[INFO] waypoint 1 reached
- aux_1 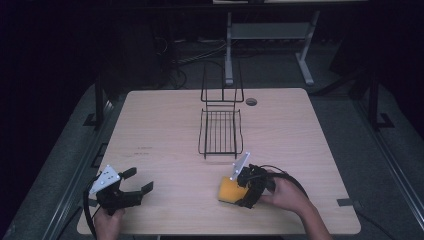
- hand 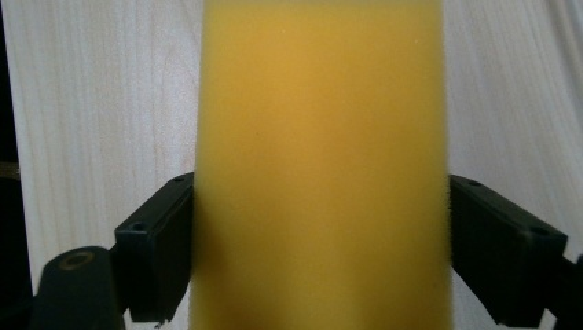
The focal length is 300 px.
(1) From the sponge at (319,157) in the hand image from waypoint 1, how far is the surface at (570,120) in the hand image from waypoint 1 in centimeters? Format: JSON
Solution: {"estimate_cm": 10.9}
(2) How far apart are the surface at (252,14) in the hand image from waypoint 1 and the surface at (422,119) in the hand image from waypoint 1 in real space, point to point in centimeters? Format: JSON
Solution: {"estimate_cm": 4.9}
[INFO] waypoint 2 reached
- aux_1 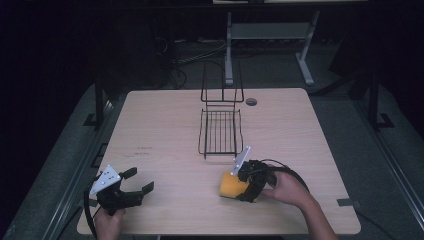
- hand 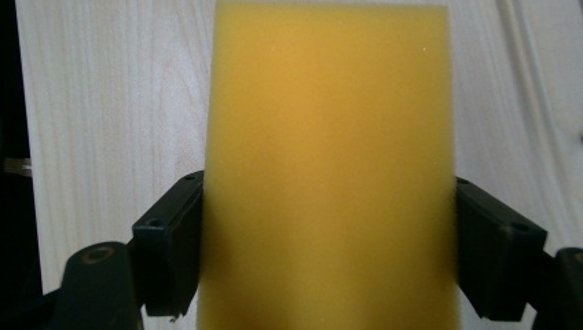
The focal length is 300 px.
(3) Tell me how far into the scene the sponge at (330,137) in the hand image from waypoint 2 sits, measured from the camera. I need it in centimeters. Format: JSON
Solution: {"estimate_cm": 6.9}
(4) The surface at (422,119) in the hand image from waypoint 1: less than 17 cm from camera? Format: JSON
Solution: {"estimate": true}
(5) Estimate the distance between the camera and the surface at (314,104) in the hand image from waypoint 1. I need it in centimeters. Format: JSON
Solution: {"estimate_cm": 7.0}
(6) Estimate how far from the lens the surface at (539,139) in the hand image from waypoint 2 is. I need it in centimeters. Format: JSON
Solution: {"estimate_cm": 12.7}
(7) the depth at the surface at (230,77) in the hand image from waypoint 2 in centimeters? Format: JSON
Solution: {"estimate_cm": 7.3}
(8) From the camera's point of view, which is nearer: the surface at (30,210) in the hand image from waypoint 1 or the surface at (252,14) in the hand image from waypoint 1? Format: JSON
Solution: {"estimate": "surface at (252,14) in the hand image from waypoint 1"}
